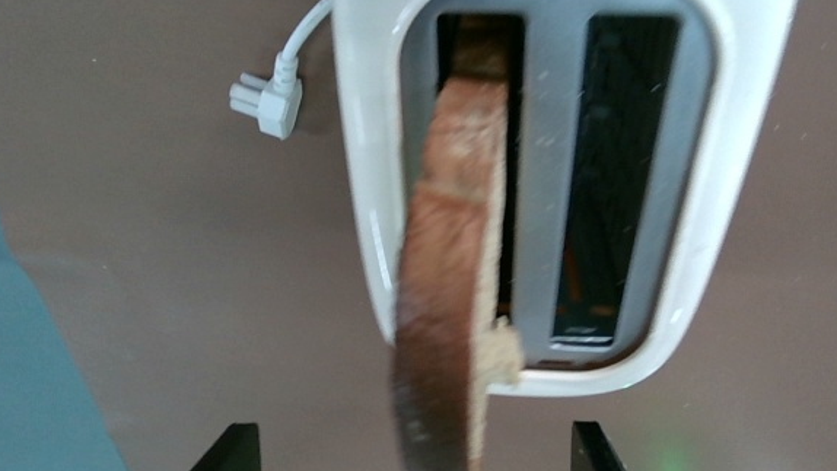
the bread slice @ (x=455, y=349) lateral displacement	1 cm to the right.
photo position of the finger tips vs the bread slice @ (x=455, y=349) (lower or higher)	Lower.
